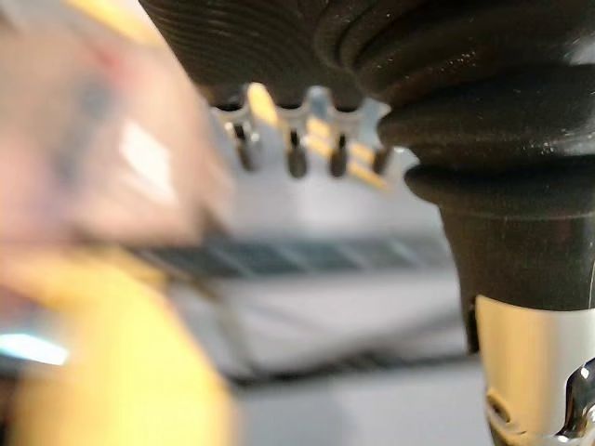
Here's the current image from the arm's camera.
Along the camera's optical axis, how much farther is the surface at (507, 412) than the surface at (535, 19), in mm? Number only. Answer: 25
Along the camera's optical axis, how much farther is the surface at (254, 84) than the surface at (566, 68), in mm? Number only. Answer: 36
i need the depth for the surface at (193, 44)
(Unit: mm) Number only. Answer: 69
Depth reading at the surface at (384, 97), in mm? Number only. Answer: 64
